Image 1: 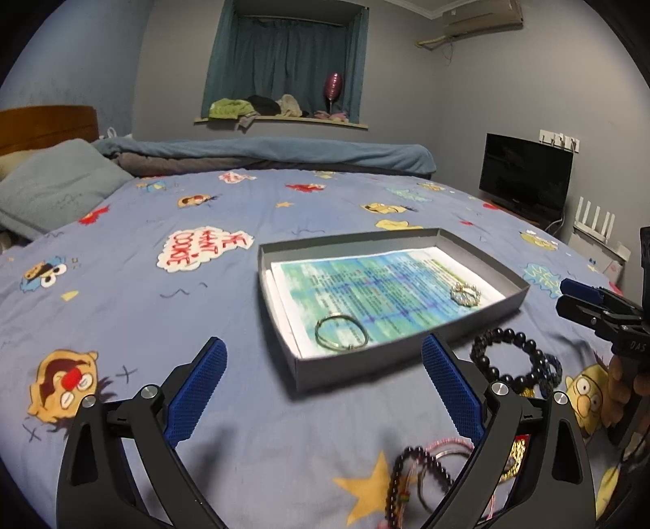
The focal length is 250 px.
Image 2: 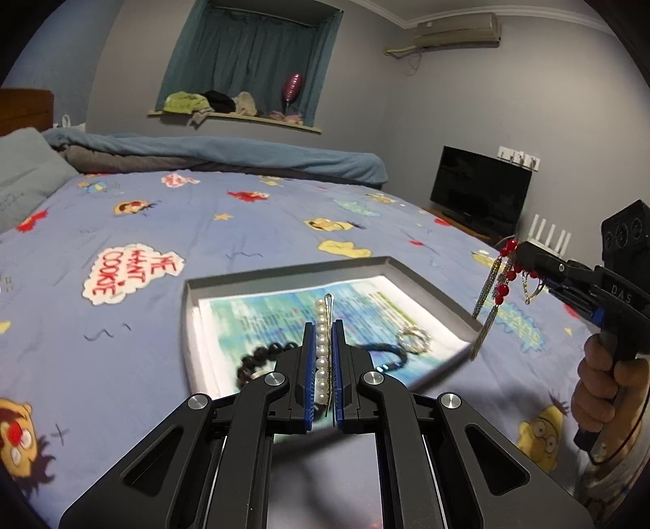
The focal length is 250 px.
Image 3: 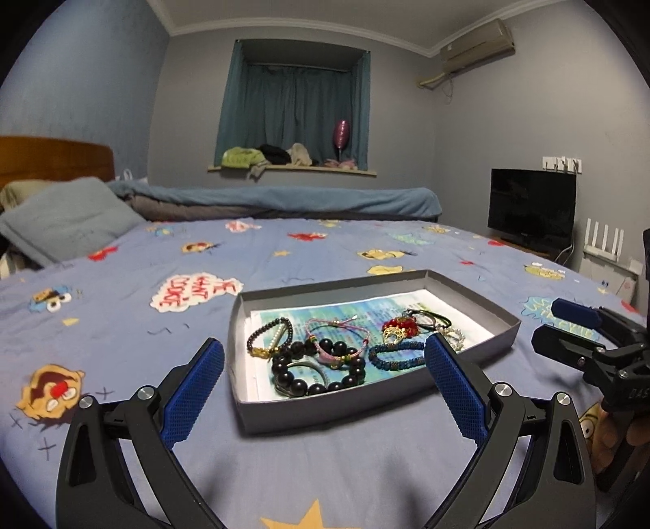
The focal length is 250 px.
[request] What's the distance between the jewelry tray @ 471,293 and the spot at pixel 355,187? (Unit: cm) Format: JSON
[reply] {"value_cm": 221}
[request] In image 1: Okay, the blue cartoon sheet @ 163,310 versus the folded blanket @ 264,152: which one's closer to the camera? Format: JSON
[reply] {"value": "blue cartoon sheet"}
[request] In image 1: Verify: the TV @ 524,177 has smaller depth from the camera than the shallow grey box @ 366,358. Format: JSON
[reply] {"value": false}
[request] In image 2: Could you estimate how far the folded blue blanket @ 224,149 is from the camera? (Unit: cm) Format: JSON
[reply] {"value_cm": 94}
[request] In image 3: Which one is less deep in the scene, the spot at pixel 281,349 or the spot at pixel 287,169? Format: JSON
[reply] {"value": "spot at pixel 281,349"}
